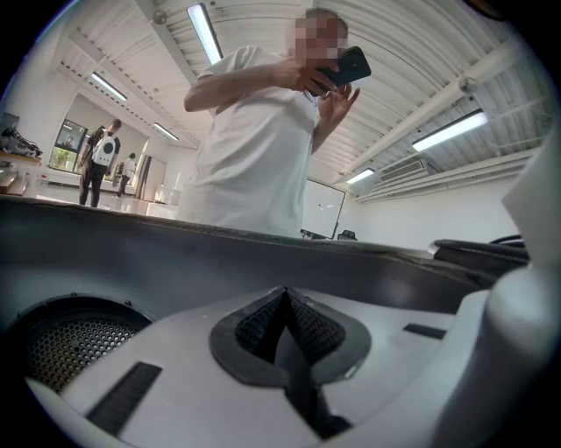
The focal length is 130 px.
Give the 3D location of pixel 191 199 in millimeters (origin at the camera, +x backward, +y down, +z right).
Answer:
(-278, -58, -218)

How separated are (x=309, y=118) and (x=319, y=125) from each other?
0.066m

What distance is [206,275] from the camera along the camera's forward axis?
0.404 feet

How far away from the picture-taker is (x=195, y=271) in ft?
0.401

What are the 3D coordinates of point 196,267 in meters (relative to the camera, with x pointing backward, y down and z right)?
(-0.123, 0.046, -0.092)

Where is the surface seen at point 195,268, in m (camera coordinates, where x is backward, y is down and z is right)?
(-0.123, 0.047, -0.093)

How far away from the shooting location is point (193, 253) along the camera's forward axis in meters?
0.124

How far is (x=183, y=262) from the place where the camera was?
0.122 metres

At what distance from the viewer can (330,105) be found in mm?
344

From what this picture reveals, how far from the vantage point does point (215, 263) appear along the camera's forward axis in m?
0.126

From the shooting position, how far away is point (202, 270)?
4.87 inches

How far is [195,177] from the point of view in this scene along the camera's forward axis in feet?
0.947

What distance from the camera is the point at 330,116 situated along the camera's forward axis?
35.6 centimetres
